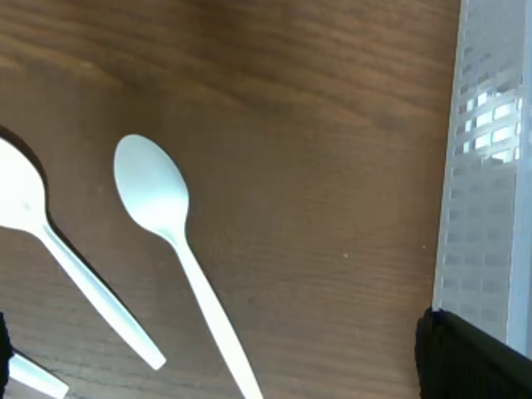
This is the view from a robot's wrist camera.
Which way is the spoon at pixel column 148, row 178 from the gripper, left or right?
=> Left
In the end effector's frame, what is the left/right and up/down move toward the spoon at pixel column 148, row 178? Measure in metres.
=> Left by 0.034 metres, down by 0.073 metres
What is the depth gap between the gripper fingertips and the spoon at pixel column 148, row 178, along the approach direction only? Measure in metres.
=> 0.194 metres
